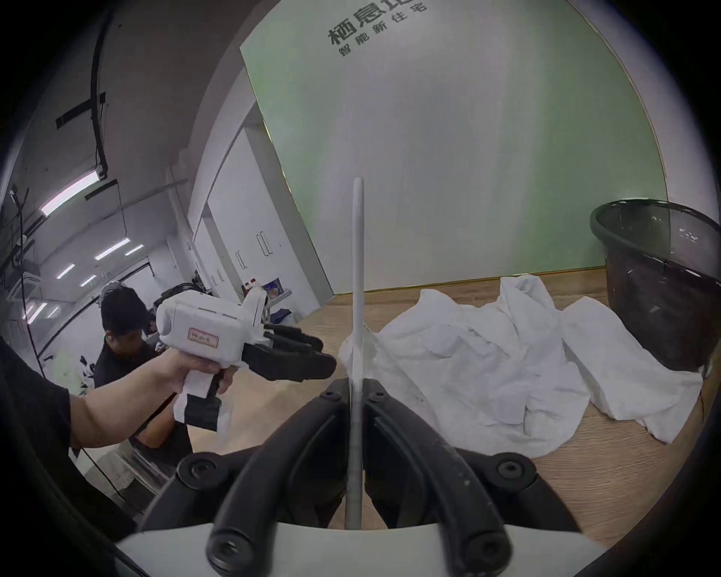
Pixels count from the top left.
How far from the camera would you say the point at (514,410) is in inches? Just the number. 6.6
Please tell me the depth of the point at (408,243) as seen from the camera. (Unit: inches) Just the number. 22.4
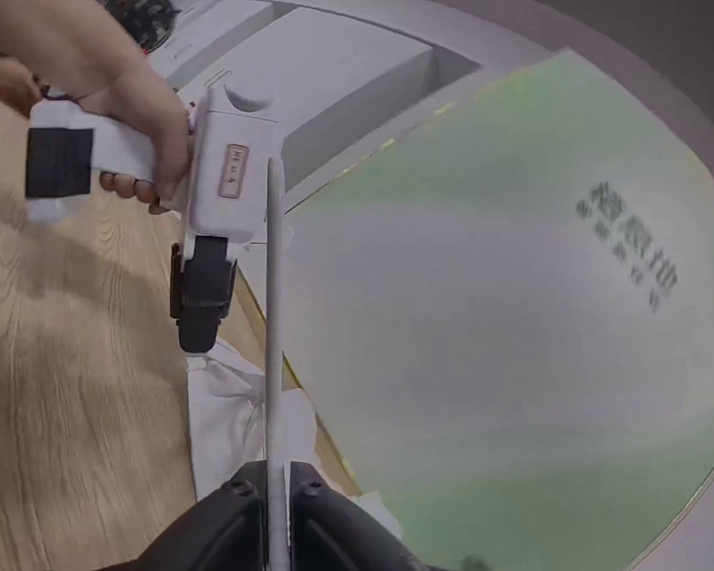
How far from the camera would you say the point at (371,347) is in inches? Just the number. 25.3
Please tell me the depth of the point at (447,133) as seen from the camera. (Unit: inches) Just the number. 30.9
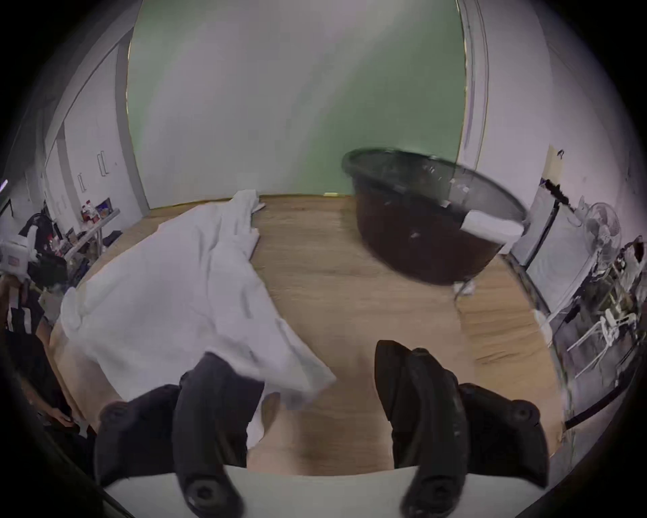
How far from the camera would you say the point at (303,178) is in inches? Just the number. 20.4
Please tell me the depth of the point at (441,210) as seen from the camera. (Unit: inches) Just the number. 7.0
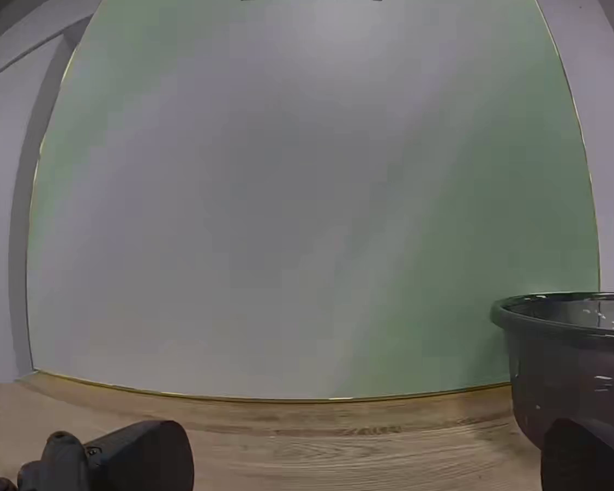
How far from the camera would you say the point at (209,372) is in inches? Just the number. 17.2
Please tell me the depth of the point at (420,46) as seen from the camera. (Unit: inches) Just the number. 19.0
